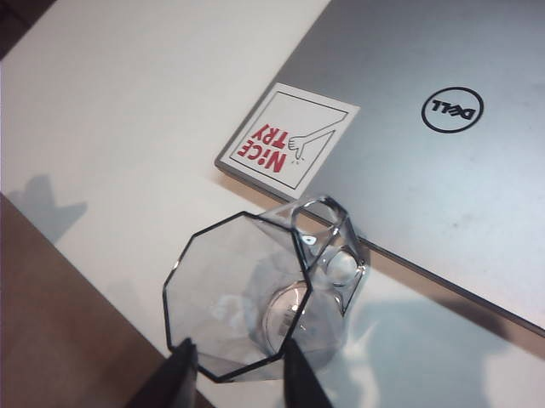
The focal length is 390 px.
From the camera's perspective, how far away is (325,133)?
310mm

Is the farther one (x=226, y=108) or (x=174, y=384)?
(x=226, y=108)

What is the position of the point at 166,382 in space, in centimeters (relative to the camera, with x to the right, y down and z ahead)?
(-2.3, 3.7, 8.1)

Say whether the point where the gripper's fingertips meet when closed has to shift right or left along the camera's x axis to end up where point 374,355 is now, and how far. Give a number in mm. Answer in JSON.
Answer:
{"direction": "right", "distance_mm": 70}

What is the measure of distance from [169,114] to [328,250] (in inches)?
9.99

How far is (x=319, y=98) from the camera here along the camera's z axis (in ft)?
1.08

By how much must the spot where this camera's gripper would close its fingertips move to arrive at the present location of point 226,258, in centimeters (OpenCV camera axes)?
(-1.9, -0.6, 11.9)

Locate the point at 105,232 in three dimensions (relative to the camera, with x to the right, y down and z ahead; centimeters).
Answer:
(-17.2, 3.0, 38.9)

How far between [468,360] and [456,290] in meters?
0.04

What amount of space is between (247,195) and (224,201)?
0.02m

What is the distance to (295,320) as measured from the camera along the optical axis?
0.17 metres

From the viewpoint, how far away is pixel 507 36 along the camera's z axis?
28.4 centimetres

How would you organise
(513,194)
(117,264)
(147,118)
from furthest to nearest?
(147,118) → (117,264) → (513,194)

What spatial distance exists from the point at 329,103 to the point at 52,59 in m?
0.51

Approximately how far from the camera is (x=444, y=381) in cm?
22.5

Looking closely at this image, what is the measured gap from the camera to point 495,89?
270 millimetres

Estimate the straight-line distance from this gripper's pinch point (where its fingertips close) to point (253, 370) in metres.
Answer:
0.08

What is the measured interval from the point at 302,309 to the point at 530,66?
237 millimetres

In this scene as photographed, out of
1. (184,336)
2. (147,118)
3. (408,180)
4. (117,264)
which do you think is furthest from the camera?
(147,118)

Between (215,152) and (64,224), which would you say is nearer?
(215,152)

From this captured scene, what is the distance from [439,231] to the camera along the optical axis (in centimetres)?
24.3

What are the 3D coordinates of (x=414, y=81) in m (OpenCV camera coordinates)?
(0.105, -0.094, 0.299)

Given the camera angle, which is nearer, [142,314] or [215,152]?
[142,314]

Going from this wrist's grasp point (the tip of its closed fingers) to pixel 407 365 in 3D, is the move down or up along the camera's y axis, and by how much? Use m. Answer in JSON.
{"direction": "down", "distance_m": 0.062}

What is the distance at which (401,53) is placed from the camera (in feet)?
1.04

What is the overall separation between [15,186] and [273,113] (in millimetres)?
362

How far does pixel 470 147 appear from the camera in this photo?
25.8cm
